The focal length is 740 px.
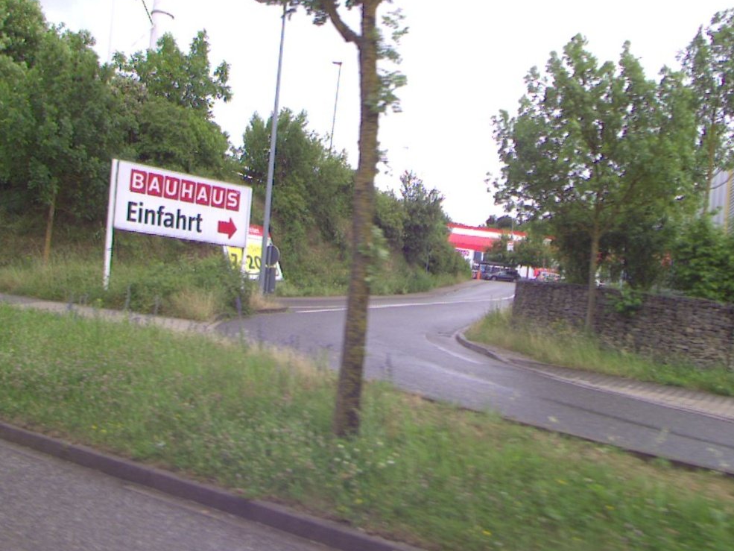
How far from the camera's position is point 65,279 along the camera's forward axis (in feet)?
55.3

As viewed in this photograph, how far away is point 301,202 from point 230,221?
17204mm

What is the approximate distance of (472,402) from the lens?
26.5ft

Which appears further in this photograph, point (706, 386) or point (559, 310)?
point (559, 310)

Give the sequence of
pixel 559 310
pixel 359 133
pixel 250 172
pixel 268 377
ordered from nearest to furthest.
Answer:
pixel 359 133 < pixel 268 377 < pixel 559 310 < pixel 250 172

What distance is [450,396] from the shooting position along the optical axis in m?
8.23

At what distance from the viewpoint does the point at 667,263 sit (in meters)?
16.8

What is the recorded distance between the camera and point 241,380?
24.0 feet

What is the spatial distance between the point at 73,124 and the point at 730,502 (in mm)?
23521

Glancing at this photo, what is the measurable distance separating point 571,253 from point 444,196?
30.7m

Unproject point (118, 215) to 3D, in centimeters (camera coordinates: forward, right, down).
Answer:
(1670, -565, -130)

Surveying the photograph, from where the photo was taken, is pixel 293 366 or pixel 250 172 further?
pixel 250 172

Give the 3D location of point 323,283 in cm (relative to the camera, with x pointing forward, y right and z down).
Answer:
(3422, -202, 37)

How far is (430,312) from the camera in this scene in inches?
1046

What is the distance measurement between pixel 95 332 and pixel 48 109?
15287mm

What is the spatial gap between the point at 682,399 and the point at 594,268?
4404 mm

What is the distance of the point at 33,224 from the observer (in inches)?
1025

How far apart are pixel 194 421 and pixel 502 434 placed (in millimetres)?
2669

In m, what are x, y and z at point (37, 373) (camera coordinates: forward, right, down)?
(7.77, -3.54, 1.01)

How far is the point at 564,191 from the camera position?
15099 mm

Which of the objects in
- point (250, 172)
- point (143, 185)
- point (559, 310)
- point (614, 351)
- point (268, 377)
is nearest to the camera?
point (268, 377)

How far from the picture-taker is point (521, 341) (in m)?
15.6
